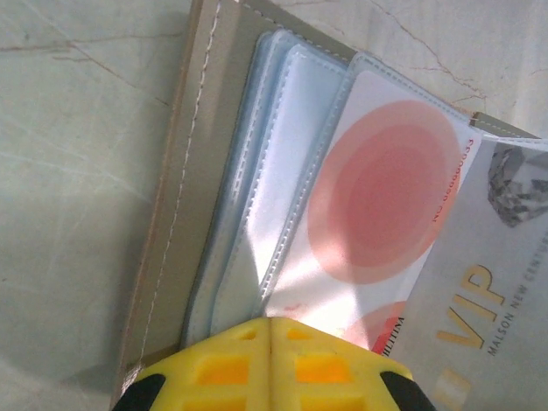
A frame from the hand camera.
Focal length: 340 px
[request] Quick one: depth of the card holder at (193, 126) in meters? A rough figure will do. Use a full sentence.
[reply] The card holder at (193, 126) lies at roughly 0.06 m from the camera.
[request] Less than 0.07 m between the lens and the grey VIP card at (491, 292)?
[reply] No
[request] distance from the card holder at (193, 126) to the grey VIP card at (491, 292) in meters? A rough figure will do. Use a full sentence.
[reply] In the real scene, the card holder at (193, 126) and the grey VIP card at (491, 292) are separated by 0.09 m, point to point.
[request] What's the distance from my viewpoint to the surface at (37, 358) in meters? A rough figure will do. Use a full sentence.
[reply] The surface at (37, 358) lies at roughly 0.07 m from the camera.
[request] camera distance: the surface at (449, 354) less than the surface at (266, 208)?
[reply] No
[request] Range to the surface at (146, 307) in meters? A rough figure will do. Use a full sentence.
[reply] The image puts the surface at (146, 307) at a depth of 0.07 m.
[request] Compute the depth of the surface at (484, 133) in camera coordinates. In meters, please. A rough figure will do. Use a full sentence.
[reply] The distance from the camera to the surface at (484, 133) is 0.11 m.
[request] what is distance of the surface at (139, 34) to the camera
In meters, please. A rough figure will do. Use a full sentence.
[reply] The depth at the surface at (139, 34) is 0.06 m.
